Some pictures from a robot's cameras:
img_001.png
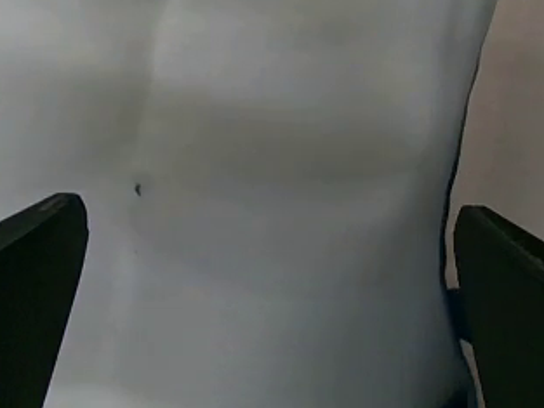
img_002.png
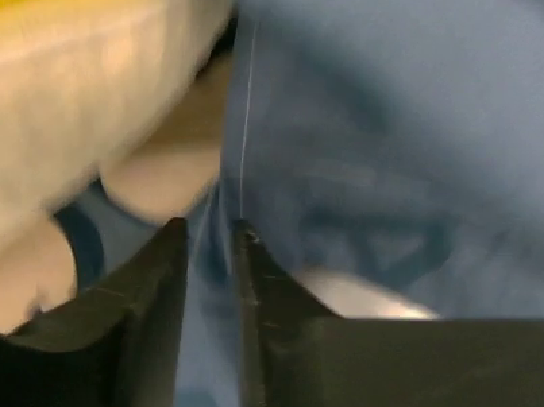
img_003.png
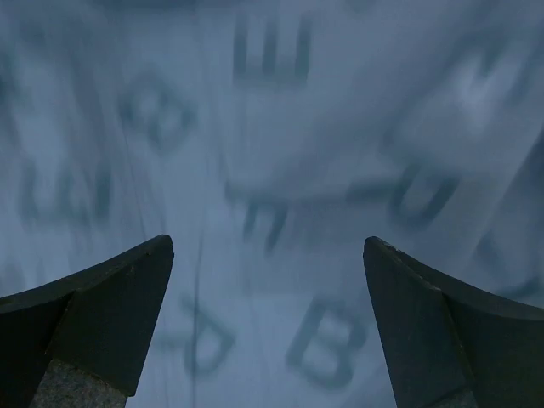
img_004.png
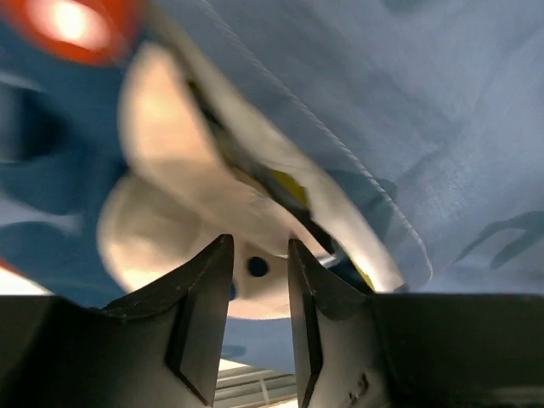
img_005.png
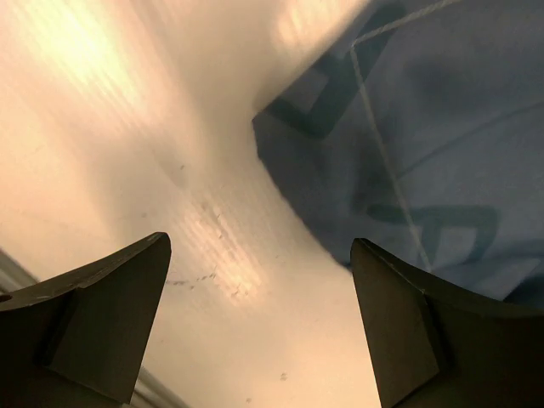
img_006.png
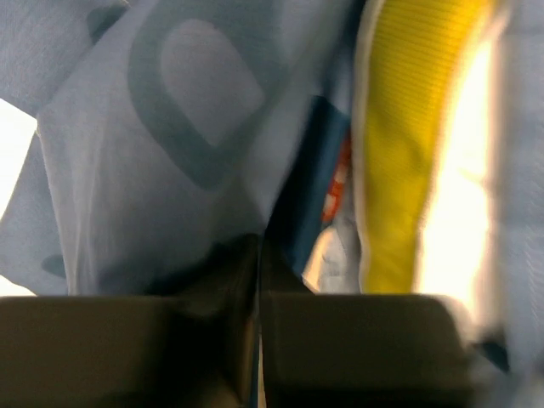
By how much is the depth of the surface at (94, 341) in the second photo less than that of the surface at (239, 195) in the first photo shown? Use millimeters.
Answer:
122 mm
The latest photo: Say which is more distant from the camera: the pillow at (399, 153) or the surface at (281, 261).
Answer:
the pillow at (399, 153)
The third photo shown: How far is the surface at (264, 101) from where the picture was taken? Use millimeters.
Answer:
246 mm
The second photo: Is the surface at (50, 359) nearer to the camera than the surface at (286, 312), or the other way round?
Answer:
the surface at (50, 359)
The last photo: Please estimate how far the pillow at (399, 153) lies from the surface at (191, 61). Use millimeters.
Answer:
91 mm
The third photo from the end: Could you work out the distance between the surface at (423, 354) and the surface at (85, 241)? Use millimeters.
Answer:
143 mm
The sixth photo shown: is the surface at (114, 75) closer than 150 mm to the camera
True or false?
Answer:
true
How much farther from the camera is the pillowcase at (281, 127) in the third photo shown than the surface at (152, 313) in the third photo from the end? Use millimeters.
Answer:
183 mm
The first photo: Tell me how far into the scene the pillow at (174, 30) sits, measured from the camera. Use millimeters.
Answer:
180 mm
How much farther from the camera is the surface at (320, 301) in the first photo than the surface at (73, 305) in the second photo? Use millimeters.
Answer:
105 mm
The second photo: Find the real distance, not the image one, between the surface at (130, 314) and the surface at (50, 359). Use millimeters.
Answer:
38 mm
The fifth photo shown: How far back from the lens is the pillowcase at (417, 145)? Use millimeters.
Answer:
157 mm
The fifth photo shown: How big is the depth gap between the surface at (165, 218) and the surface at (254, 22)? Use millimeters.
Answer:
43 mm
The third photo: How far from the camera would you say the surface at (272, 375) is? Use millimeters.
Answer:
252 mm
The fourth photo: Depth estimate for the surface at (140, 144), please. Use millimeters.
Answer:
122 mm
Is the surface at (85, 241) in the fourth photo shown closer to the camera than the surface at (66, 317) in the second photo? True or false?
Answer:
false
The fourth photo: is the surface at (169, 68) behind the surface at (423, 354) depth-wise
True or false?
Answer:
true
